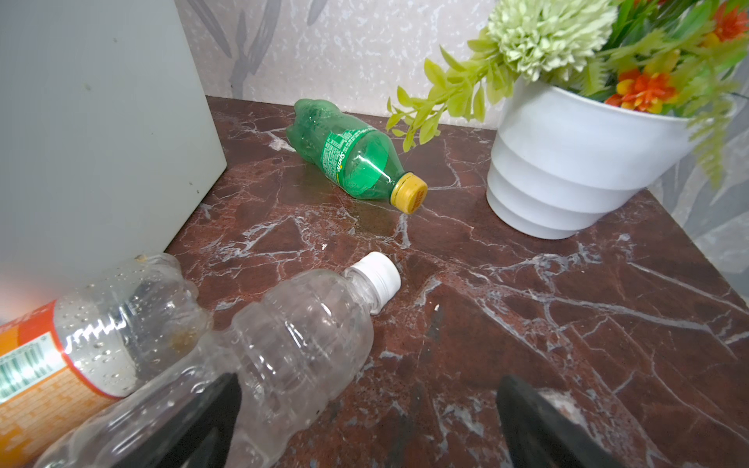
Suppose the white flowerpot leans over sideways onto the orange-labelled bottle at pixel <60, 352>. Which side of the white flowerpot should be propped, left or right, camera's view? Answer: Left.
If two balls were rolled at equal speed straight from the camera, one to the orange-labelled bottle at pixel <60, 352> and one to the white flowerpot, which object would be hit later, the white flowerpot or the orange-labelled bottle at pixel <60, 352>? Answer: The white flowerpot.
Sweeping a ruler's edge bottom-to-top across the picture, which object does it meet first, the orange-labelled bottle at pixel <60, 352> or the white flowerpot? Answer: The orange-labelled bottle.
With only the camera's flash lighting them and equally reflective surfaces, which should I tell someone will look dimmer, the orange-labelled bottle at pixel <60, 352> or the green bottle at pixel <352, 158>? Answer: The green bottle.
A curtain drawn across the picture starting from the right side would cover which first, the orange-labelled bottle at pixel <60, 352> or the green bottle at pixel <352, 158>? Answer: The green bottle.
